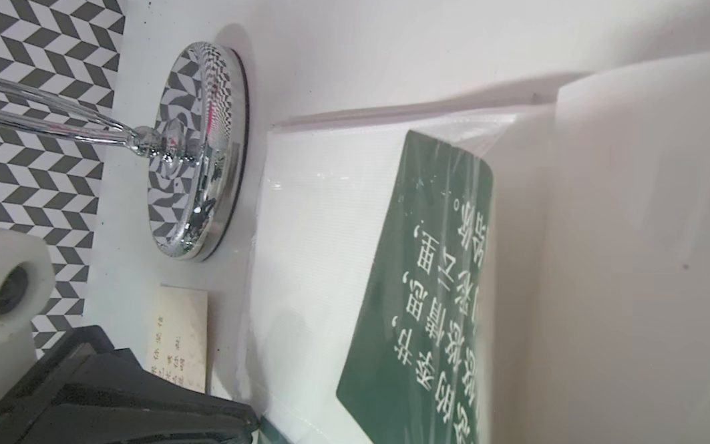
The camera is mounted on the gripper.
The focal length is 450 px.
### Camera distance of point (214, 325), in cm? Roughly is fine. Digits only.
32

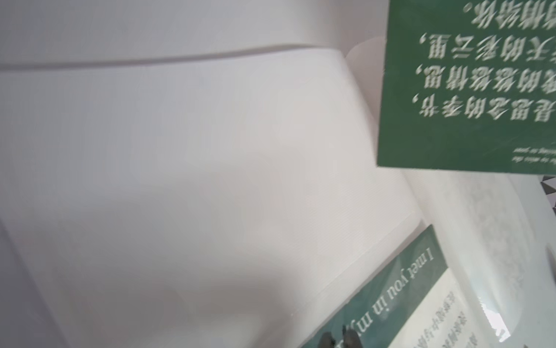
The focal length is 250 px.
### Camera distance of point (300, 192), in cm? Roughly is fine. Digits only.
14

